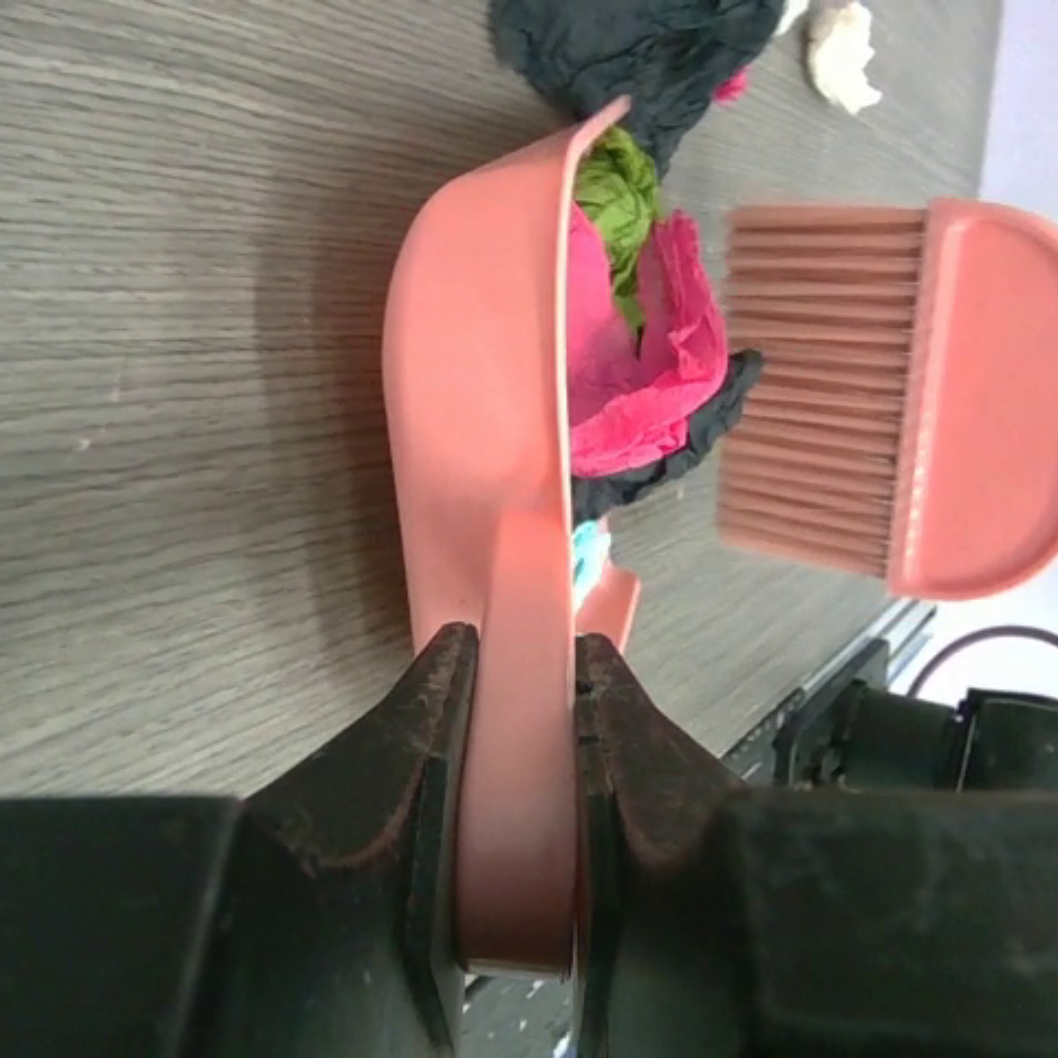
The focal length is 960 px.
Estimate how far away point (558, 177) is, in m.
0.154
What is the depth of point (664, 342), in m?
0.233
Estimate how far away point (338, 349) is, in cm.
19.2
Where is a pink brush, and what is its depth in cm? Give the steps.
Position in the image: (942, 397)
Edge pixels: (970, 599), (987, 203)
Span in the image = √((987 − 970)² + (599 − 203)²) = 396 px
Physical span ≈ 11.4 cm
Depth = focal length × physical span / span in the image = 960 × 11.4 / 396 = 27.6 cm
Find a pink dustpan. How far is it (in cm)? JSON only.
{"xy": [479, 441], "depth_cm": 15.7}
